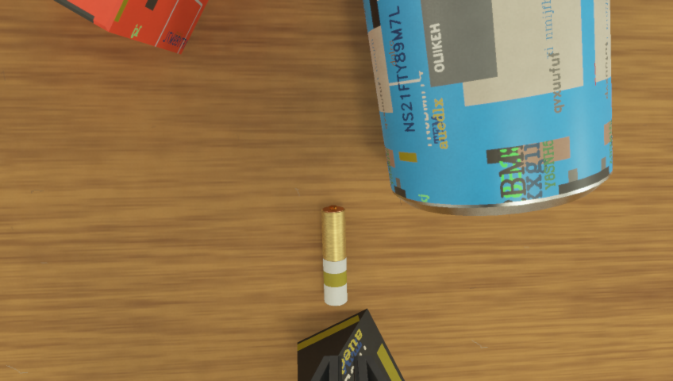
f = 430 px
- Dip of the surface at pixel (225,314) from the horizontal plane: 0 deg
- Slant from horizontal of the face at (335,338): 90 deg
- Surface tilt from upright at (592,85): 67 deg
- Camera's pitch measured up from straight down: 14 deg
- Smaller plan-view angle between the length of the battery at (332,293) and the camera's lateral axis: 89 deg
